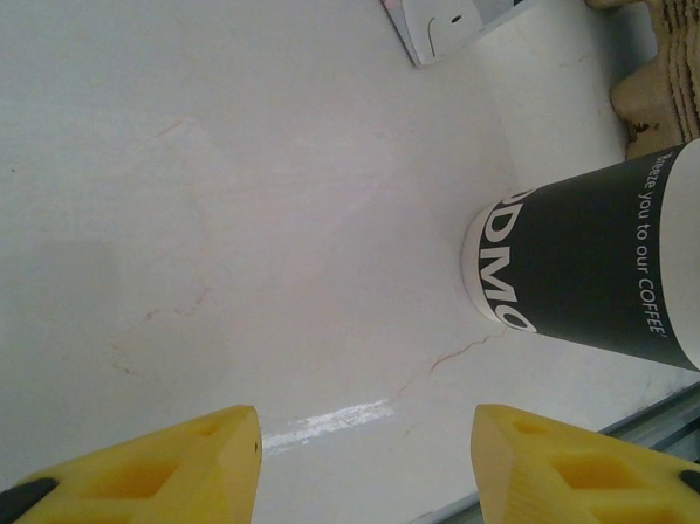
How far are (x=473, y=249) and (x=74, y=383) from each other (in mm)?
162

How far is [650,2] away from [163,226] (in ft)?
0.910

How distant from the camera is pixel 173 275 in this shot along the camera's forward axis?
5.94 inches

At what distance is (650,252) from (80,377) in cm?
17.4

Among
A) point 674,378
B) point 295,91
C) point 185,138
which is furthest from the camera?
point 674,378

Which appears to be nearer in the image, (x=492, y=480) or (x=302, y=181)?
(x=492, y=480)

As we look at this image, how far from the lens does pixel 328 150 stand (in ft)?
0.596

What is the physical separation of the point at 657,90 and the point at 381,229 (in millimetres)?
188

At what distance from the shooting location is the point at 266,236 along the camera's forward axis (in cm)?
16.7

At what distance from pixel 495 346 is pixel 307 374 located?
0.103m

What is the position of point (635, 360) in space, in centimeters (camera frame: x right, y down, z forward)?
(18.6, 6.5, 29.5)

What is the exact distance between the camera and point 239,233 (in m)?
0.162

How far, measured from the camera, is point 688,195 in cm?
12.8

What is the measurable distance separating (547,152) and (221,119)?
0.181m

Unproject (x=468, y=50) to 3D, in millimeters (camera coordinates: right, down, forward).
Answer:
(59, -104, 223)

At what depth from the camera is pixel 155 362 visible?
0.483 feet

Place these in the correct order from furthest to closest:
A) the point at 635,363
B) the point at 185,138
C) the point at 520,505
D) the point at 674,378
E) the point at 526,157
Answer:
the point at 674,378 > the point at 635,363 > the point at 526,157 > the point at 185,138 > the point at 520,505

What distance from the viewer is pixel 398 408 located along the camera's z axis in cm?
19.6

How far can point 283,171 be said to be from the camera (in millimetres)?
172

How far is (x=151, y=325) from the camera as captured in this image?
5.79 inches

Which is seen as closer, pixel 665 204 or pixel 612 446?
pixel 612 446

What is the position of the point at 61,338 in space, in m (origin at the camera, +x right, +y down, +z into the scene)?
(-0.084, 0.022, 0.134)
